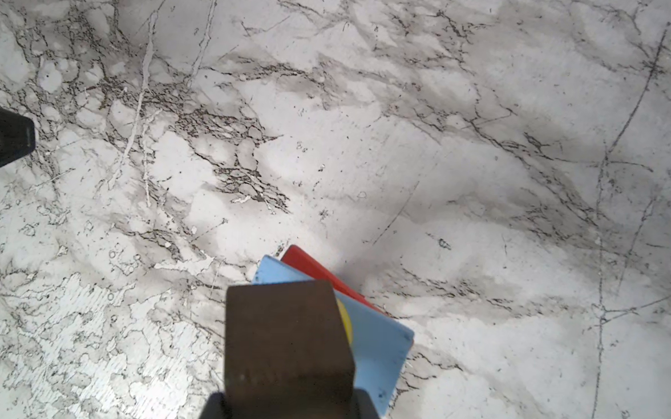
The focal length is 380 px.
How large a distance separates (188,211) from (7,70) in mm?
237

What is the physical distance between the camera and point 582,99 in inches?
11.26

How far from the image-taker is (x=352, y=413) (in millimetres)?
89

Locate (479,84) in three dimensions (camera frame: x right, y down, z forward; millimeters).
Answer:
(103, -87, 293)

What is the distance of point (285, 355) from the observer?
0.288 feet

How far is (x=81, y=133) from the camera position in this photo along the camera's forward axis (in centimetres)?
31.0

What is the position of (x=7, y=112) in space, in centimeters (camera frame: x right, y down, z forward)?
(-14.2, -3.9, 14.8)

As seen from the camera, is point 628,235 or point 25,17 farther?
point 25,17

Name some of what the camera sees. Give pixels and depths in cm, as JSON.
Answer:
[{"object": "dark brown cube", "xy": [287, 340], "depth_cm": 9.1}]

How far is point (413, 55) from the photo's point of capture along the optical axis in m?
0.30

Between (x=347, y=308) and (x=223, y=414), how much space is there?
0.06 m

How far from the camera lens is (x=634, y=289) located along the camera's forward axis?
0.862 feet

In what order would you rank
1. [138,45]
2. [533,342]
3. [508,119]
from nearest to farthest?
[533,342], [508,119], [138,45]

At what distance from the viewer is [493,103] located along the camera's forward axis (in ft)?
0.95

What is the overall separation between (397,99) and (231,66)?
0.14 meters

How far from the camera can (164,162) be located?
300mm

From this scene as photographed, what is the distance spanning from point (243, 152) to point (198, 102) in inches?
2.35
